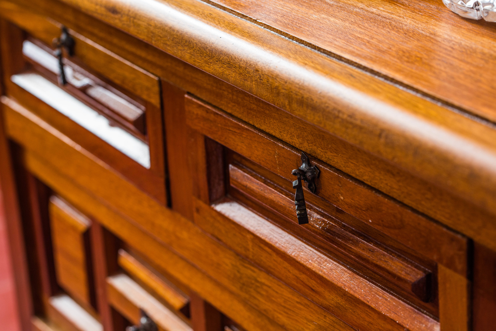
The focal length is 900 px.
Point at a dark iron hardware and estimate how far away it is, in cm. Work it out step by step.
Location: (298, 185)
Edge pixels: (300, 224), (304, 153)
Span in the image = sqrt((304 - 300)^2 + (224 - 153)^2) = 71 px
Actual span: about 7.5 cm
Distance = focal length * actual span / span in the image = 900 * 7.5 / 71 = 95.1 cm
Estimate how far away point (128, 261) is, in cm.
140.0
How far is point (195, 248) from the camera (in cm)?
118.2
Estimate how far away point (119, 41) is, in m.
1.152
